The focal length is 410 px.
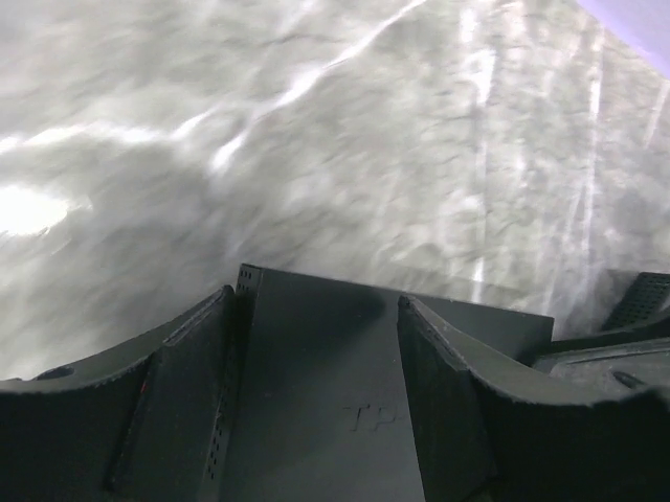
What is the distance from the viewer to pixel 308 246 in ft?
0.552

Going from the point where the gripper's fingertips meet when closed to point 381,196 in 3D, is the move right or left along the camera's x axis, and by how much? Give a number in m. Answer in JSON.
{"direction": "right", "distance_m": 0.027}

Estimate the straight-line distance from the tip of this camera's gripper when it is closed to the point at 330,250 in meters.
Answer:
0.031

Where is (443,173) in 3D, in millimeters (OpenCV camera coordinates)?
(54, -40, 201)

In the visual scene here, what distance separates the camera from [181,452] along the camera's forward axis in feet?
0.321

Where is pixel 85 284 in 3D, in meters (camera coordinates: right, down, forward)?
(-0.080, 0.010, 0.131)

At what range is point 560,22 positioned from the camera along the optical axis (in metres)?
0.238

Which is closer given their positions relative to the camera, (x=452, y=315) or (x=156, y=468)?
(x=156, y=468)

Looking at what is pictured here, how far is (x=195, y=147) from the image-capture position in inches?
5.72

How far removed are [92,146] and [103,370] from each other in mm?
85

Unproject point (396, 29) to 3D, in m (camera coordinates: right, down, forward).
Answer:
(0.028, -0.101, 0.184)

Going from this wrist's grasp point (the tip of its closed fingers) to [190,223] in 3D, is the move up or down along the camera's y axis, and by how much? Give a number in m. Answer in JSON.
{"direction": "up", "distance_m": 0.029}

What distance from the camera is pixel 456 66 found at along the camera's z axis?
0.202 m

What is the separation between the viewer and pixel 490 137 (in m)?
0.215

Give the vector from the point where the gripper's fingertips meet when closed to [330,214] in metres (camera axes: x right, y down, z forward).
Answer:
(0.005, -0.034, 0.023)

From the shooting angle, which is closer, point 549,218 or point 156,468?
point 156,468

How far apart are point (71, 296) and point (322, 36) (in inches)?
5.32

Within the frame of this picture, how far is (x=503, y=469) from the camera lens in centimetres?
6.2

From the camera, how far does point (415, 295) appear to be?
0.563 feet

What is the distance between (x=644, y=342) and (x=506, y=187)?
97mm

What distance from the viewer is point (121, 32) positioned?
0.133m

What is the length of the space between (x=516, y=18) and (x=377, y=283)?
0.166m

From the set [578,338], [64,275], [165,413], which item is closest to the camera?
[165,413]

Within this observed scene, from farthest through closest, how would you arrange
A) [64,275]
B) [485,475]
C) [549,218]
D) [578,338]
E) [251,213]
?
[549,218]
[578,338]
[251,213]
[64,275]
[485,475]

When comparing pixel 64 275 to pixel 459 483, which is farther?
pixel 64 275
